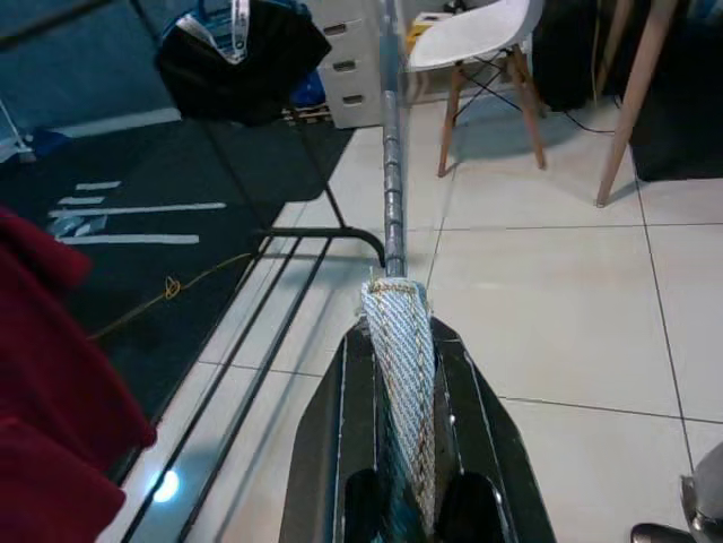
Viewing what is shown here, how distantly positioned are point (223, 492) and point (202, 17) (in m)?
0.983

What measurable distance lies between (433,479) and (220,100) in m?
0.990

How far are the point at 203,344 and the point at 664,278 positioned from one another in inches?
48.22

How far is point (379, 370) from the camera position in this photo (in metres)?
0.078

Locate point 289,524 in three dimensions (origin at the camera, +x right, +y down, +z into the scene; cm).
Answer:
(-1.0, 3.5, 6.2)

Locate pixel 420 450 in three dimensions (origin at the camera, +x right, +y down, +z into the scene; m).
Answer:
(0.009, 0.029, 0.073)

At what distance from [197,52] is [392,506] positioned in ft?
3.265

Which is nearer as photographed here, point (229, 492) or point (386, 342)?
point (386, 342)

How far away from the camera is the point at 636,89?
98.6 centimetres

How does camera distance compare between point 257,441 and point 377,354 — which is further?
point 257,441

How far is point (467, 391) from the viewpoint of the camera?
0.073 metres

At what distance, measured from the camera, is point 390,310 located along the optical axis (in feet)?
0.273

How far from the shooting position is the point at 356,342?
0.273ft

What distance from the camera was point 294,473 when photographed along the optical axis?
6.8cm

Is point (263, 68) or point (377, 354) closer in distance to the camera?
point (377, 354)

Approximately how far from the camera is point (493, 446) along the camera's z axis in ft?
0.218

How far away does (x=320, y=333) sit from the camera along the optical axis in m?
1.239

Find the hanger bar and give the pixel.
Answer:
(392, 171)
